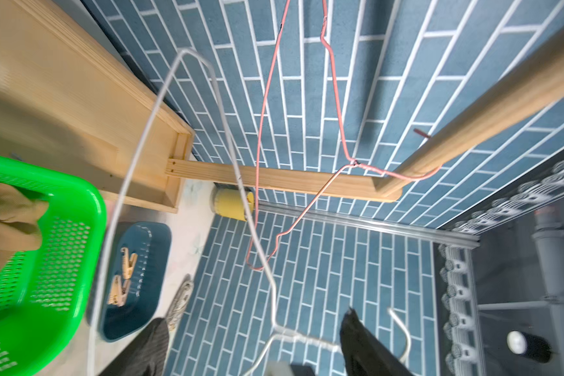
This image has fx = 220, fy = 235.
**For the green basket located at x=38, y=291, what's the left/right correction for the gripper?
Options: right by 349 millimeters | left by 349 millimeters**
left by 349 millimeters

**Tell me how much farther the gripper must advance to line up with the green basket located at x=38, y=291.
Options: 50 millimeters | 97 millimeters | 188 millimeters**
188 millimeters

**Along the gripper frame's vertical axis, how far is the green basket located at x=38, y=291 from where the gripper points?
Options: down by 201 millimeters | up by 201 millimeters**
down by 201 millimeters

